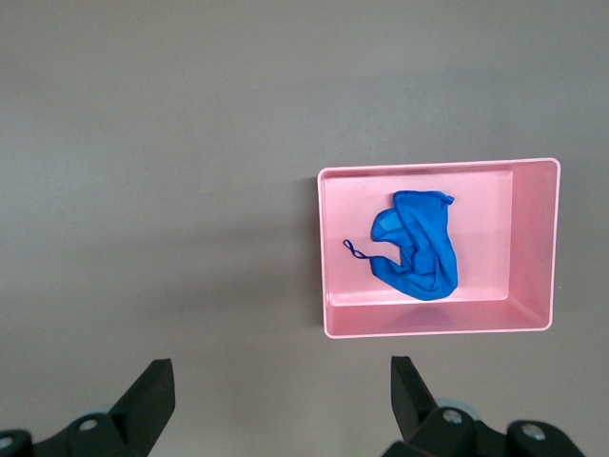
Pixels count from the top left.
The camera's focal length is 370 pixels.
The camera sees the spot at (462,115) at a depth of 568 mm.
Depth comparison of the spot at (197,154) and the spot at (320,177): the farther is the spot at (197,154).
distance from the spot at (462,115) to the spot at (145,54) is roughly 504 mm
